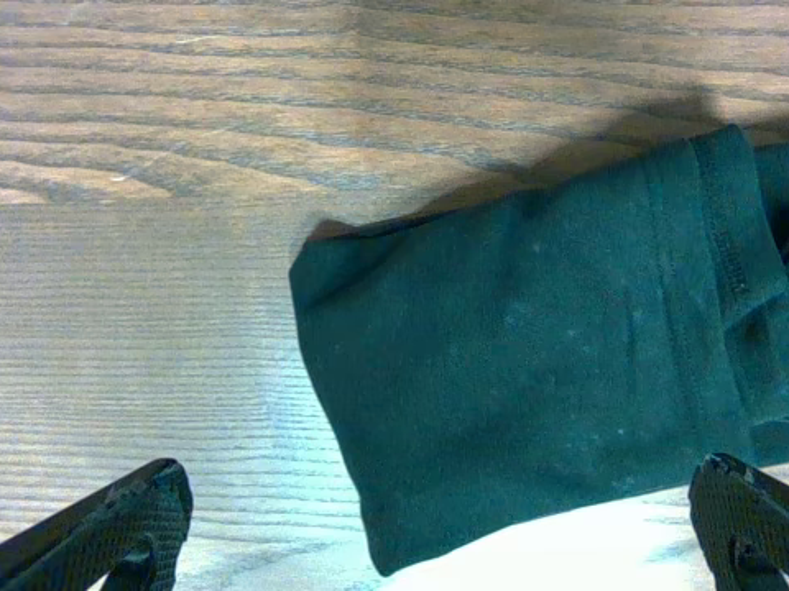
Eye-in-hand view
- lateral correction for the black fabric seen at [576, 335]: right
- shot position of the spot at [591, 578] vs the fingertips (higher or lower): lower
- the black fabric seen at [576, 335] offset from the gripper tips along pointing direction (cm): 11.9
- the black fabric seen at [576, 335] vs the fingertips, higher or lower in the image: higher
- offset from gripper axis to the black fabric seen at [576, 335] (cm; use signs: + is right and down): 5.5, 3.9
